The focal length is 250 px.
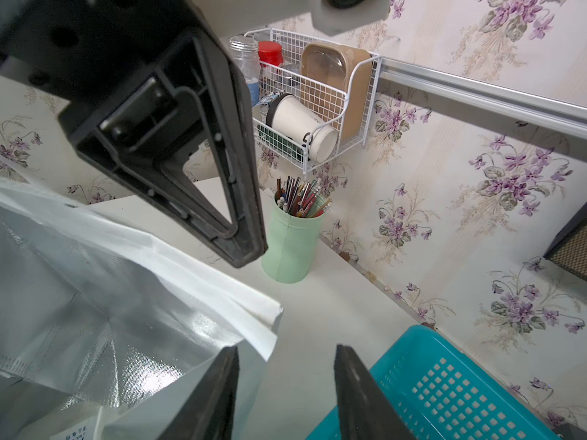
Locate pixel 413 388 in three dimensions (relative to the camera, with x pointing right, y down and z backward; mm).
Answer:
(182, 240, -387)

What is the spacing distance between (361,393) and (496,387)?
384mm

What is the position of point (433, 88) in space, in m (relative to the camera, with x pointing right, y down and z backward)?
(0.221, -0.196, -0.403)

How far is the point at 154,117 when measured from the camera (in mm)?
92

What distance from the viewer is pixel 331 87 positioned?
1.407 feet

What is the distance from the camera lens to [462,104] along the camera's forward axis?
0.425 m

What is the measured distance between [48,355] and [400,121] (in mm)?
616

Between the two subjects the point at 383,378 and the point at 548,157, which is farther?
the point at 548,157

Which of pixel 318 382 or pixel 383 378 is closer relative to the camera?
pixel 383 378

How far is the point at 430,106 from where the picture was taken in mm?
457

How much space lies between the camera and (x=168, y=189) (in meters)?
0.101

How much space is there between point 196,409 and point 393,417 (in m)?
0.052

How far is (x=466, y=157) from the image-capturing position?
0.441m

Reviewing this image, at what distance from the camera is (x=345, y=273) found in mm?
573

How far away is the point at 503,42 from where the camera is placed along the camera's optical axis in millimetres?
372

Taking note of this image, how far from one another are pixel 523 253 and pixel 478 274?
0.073m

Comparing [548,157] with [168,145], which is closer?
[168,145]
